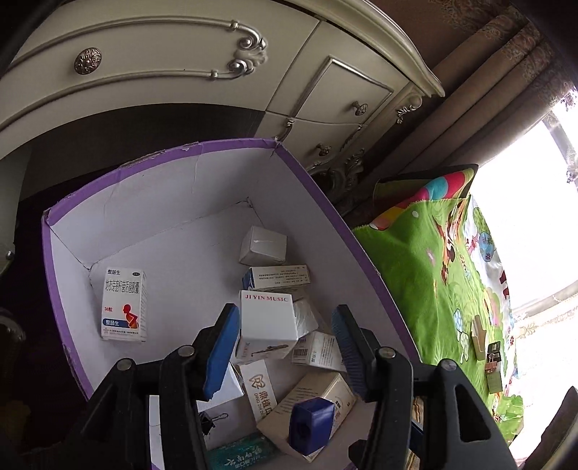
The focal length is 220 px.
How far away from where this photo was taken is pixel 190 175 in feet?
0.639

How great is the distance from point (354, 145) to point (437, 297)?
0.385 meters

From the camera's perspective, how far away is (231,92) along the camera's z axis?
0.679ft

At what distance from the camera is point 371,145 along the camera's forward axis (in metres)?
0.473

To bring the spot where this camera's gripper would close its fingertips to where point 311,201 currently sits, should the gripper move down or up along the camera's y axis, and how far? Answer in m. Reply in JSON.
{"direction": "up", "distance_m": 0.084}

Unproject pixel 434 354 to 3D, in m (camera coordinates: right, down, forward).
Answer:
(0.178, 0.125, 0.200)

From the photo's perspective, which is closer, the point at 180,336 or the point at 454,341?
the point at 180,336

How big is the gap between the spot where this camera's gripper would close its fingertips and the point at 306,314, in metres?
0.120

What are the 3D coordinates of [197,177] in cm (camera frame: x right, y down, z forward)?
(-8.7, -7.3, 20.2)

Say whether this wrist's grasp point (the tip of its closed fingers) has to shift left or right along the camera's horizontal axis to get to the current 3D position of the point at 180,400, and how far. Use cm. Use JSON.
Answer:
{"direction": "left", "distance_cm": 3.1}

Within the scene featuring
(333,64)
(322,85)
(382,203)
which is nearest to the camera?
(333,64)

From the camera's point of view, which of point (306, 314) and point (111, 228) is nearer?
point (111, 228)

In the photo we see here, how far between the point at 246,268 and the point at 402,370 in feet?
0.732

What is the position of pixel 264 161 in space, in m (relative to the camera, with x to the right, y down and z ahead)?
(-0.023, -0.099, 0.235)

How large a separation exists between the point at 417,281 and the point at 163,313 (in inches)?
10.73

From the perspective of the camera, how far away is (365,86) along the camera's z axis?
10.06 inches

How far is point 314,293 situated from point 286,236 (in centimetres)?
8.0

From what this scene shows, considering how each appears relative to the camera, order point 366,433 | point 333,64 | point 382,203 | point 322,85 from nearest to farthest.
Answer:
1. point 366,433
2. point 333,64
3. point 322,85
4. point 382,203

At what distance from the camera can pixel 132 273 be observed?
17.0 centimetres

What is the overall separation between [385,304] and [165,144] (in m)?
0.323

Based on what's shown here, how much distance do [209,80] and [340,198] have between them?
50.8 centimetres

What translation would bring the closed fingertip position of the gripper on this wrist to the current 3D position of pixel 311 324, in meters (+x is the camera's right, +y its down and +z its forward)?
(0.030, 0.049, 0.110)

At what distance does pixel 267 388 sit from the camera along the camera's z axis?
0.205 meters

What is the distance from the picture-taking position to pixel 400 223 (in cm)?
23.5

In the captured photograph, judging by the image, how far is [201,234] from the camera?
0.256 meters

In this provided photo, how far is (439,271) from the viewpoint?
26.9 centimetres

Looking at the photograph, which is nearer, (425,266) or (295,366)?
(425,266)
